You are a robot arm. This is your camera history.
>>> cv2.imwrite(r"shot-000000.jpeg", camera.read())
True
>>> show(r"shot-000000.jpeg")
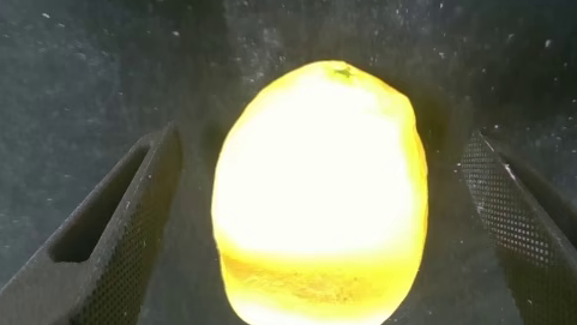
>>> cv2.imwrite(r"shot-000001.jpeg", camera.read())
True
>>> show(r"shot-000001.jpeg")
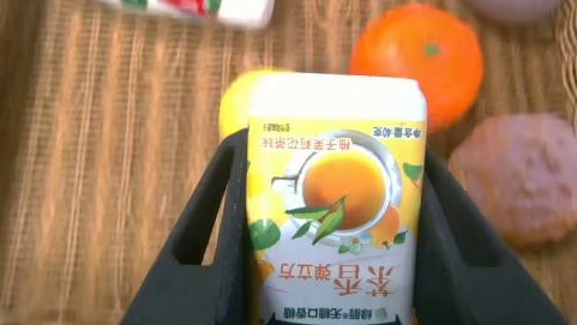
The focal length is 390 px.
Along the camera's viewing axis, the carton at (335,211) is 98 millimetres out.
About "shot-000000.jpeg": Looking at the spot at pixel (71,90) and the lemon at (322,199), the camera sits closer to the lemon at (322,199).
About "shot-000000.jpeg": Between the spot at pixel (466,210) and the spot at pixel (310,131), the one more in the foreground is the spot at pixel (310,131).
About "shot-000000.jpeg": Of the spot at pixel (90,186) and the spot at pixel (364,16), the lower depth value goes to the spot at pixel (364,16).
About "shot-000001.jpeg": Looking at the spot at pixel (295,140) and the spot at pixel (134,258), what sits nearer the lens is the spot at pixel (295,140).
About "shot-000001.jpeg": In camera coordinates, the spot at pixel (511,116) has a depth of 212 millimetres.
